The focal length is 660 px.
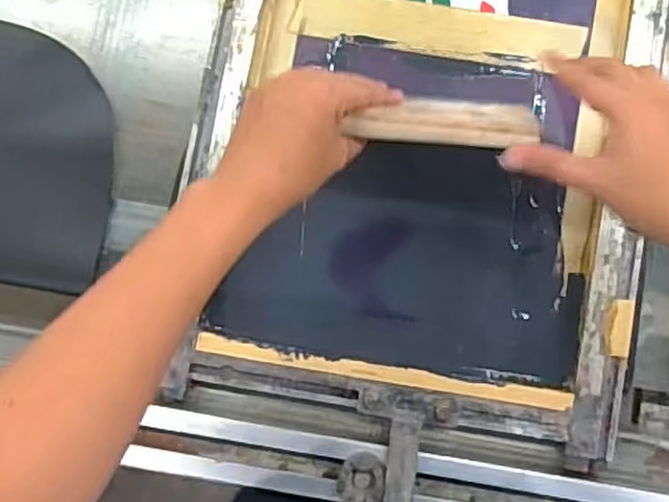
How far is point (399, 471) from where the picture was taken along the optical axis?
0.555 meters

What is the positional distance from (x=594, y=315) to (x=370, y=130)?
25.3 cm

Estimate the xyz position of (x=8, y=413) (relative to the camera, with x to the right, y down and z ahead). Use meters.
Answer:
(-0.150, 0.073, 0.348)

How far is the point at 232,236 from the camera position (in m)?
0.408

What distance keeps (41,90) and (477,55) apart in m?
0.454

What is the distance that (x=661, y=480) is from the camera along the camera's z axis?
0.569 m

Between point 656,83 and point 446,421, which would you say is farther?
point 446,421

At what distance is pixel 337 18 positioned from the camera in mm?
584

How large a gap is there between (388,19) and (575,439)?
0.396m

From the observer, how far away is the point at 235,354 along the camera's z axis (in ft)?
1.940

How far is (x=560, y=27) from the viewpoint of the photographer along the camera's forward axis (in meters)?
0.551

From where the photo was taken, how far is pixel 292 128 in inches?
16.72

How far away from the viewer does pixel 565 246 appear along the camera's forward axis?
56.9 centimetres

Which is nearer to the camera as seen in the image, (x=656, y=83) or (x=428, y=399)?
(x=656, y=83)

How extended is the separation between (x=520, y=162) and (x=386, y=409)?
0.254 metres

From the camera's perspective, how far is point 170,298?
381 mm

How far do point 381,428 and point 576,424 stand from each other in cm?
16.3

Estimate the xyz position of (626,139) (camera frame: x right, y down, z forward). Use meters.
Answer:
(0.171, -0.065, 0.365)

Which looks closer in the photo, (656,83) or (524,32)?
(656,83)

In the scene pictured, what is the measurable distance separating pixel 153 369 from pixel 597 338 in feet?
1.162

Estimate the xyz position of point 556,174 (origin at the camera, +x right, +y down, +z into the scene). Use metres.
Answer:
(0.140, -0.048, 0.401)
